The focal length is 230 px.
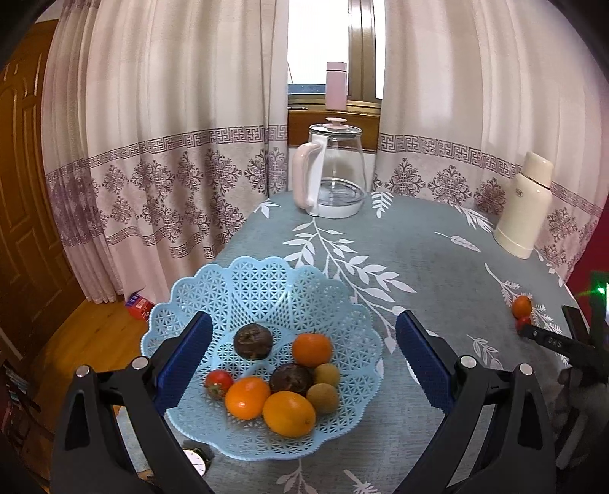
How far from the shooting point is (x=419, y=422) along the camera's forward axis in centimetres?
15.7

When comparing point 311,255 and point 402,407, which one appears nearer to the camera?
point 402,407

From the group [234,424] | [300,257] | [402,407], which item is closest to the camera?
[234,424]

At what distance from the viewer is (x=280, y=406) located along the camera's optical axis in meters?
0.142

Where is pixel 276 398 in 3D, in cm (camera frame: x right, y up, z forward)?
(-2.0, -11.2, 15.0)

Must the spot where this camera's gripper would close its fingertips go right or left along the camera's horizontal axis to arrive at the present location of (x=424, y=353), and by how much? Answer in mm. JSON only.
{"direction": "right", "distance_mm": 49}

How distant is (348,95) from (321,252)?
613 millimetres

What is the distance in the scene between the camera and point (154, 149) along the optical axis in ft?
1.957

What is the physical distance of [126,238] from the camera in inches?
36.86

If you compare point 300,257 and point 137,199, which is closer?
point 300,257

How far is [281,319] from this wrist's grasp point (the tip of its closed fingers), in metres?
0.147

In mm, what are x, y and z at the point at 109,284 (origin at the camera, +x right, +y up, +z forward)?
(-1191, -219, 1078)

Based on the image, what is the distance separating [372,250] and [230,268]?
24.3cm

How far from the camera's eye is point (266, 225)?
44.7cm

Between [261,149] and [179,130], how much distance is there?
305 millimetres

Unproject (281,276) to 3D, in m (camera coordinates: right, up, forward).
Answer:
(-0.025, -0.033, 0.279)

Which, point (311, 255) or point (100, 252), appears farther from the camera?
point (100, 252)

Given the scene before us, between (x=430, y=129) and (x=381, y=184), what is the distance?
9.06 inches

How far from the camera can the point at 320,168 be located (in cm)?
43.8

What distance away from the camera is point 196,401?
15.5 cm

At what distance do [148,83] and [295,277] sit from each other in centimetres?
76.7

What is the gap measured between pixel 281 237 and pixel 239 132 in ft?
1.275

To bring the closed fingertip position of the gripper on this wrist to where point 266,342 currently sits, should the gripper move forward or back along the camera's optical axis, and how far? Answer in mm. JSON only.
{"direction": "forward", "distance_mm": 86}

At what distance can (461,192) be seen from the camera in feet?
1.895

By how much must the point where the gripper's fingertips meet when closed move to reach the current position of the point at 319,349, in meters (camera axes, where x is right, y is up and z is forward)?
(0.017, -0.059, 0.075)

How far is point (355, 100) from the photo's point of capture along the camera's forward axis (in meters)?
0.669

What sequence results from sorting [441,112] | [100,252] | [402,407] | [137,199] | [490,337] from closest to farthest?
1. [402,407]
2. [490,337]
3. [441,112]
4. [137,199]
5. [100,252]
